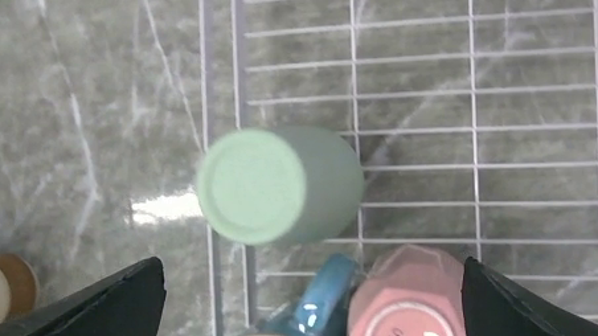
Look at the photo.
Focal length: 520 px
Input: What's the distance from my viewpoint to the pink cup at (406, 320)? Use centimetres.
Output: It's about 27.0 centimetres away.
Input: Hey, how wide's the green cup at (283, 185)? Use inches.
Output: Probably around 2.4 inches.
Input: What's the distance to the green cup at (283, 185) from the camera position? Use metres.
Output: 0.261 metres, roughly.
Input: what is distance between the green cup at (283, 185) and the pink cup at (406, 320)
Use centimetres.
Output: The distance is about 9.4 centimetres.
